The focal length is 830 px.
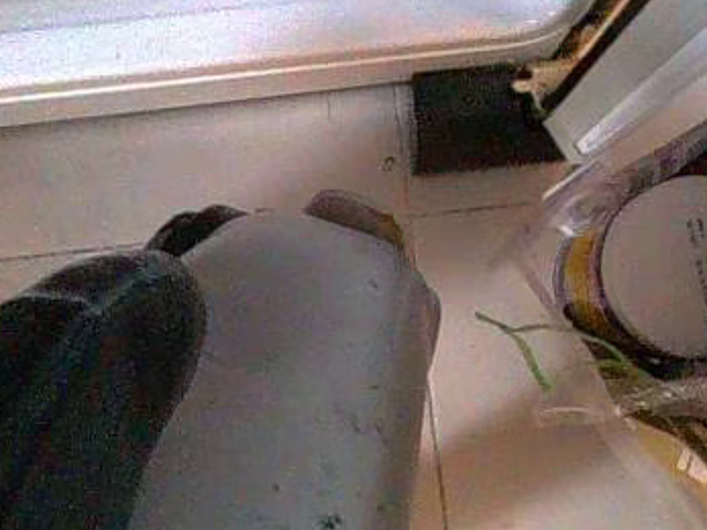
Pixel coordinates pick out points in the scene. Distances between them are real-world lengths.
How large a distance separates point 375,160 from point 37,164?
221 millimetres

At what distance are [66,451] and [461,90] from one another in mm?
491

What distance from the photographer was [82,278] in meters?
0.085

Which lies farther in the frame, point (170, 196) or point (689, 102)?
point (170, 196)

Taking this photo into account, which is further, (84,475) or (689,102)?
(689,102)

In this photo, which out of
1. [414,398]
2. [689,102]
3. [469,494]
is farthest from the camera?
[469,494]

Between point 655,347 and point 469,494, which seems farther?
point 469,494

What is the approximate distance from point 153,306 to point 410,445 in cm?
6.0

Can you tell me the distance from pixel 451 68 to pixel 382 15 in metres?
0.061

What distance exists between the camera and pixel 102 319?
7.7 cm

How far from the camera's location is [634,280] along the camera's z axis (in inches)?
13.48

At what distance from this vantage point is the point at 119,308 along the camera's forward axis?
81 mm

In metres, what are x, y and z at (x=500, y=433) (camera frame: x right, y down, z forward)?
(0.104, 0.119, 0.584)

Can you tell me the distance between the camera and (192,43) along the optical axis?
51.0 centimetres

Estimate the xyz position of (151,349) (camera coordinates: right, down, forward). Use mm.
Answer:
(-21, 9, 90)

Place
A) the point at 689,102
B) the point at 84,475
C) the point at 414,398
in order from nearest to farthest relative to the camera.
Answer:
the point at 84,475 → the point at 414,398 → the point at 689,102

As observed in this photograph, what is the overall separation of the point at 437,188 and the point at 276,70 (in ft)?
0.428

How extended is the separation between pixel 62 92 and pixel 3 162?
0.230 feet

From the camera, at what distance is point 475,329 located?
57.4 cm

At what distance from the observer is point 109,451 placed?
80 mm

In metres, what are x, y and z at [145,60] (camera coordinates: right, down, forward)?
(-0.128, -0.127, 0.514)

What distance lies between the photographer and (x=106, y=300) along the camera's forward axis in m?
0.079

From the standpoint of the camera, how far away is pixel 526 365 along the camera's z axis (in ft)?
1.899
